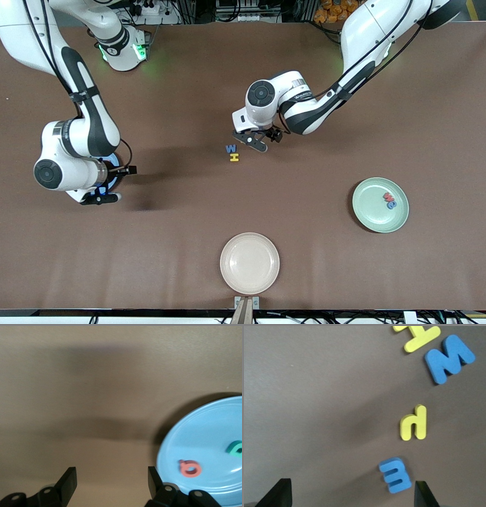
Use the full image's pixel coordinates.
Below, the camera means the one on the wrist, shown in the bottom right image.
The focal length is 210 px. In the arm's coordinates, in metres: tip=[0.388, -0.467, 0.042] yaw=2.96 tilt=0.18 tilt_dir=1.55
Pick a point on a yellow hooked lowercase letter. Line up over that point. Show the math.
Yellow hooked lowercase letter: pixel (420, 423)
Where the gripper would land: (354, 459)
Error right in the image ~ 0.063 m
Error up in the image ~ 0.041 m
Image right, in the arm's axes = (cos(yaw), sin(yaw)) = (cos(2.96), sin(2.96)) = (-0.984, 0.181)
Image up, in the arm's axes = (-sin(yaw), cos(yaw)) = (-0.181, -0.984)
Move = error right * image right + error up * image up = 0.063 * (-0.984, 0.181) + 0.041 * (-0.181, -0.984) = (-0.069, -0.029) m
New position = tip + move = (0.388, -0.467) + (-0.069, -0.029) = (0.319, -0.496) m
Distance to move = sqrt((-0.069)**2 + (-0.029)**2) = 0.075 m
Lined up before the move (within 0.02 m)? 0.075 >= 0.02, so no
